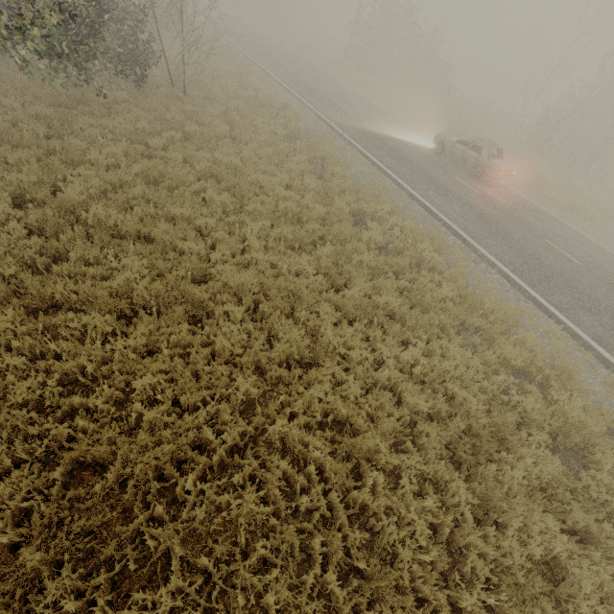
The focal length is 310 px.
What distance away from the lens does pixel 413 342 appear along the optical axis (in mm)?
6582

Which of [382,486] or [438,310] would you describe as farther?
[438,310]

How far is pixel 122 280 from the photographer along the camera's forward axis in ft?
18.2

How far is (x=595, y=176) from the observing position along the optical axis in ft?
67.9

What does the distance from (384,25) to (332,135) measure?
22.8m

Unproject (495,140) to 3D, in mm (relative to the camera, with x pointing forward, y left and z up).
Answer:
(23047, -14152, 12496)

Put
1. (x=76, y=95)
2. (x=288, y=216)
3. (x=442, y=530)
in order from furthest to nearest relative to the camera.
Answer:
(x=76, y=95) > (x=288, y=216) > (x=442, y=530)

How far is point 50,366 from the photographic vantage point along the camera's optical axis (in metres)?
4.60

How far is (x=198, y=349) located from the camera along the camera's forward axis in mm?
5066

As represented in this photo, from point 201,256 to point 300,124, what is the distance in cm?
1007

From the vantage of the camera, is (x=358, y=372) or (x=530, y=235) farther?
(x=530, y=235)

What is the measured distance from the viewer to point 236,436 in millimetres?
4352

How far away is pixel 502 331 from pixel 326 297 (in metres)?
3.96

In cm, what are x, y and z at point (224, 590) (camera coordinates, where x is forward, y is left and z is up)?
(347, 93, -320)

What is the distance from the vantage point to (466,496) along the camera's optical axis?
4.36 m

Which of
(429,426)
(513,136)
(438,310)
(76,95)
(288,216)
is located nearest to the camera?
(429,426)

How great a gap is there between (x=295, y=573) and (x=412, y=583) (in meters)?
1.46

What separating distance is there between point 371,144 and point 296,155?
19.0 feet

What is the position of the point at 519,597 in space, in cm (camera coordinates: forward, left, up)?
(372, -258, -352)

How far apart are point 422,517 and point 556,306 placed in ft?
24.9

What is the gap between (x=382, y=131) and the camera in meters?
17.3

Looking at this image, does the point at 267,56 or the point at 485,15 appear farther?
the point at 485,15

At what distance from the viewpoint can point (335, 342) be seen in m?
5.55
